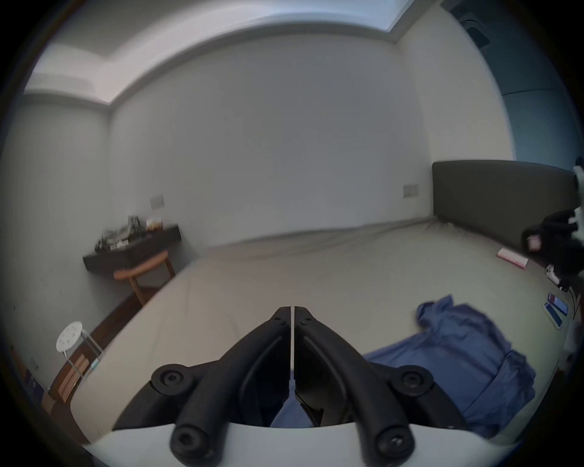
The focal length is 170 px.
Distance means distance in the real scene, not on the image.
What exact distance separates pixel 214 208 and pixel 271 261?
699 millimetres

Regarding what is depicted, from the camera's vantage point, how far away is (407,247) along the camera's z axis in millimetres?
813

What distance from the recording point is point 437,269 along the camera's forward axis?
0.559 m

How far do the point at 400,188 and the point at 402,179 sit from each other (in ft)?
0.252

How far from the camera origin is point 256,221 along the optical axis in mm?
1295

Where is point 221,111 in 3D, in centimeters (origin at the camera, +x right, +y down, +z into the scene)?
(-55.0, -95.5, 105.3)

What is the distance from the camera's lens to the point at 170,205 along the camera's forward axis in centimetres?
125.3

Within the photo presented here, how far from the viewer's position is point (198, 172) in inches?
46.60

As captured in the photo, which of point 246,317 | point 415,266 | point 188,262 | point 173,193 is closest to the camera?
point 246,317

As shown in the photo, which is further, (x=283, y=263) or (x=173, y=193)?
(x=173, y=193)

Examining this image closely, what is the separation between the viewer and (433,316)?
1.073 feet

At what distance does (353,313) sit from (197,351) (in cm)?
47.4

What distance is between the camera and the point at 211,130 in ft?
3.591

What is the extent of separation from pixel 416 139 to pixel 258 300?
1.677m

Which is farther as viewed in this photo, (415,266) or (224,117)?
(224,117)

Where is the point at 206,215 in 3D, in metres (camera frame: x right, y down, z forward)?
(-0.695, -0.152, 1.281)

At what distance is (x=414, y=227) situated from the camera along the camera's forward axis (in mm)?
1088

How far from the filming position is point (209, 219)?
1290mm

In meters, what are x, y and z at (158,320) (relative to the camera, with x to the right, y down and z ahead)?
(-0.525, 0.338, 0.489)

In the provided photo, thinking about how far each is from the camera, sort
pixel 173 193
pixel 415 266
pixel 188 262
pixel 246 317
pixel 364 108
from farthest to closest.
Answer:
1. pixel 188 262
2. pixel 173 193
3. pixel 364 108
4. pixel 415 266
5. pixel 246 317

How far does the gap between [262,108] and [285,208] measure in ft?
2.614

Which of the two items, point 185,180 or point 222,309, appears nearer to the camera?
point 222,309

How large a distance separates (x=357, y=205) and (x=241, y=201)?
34.56 inches
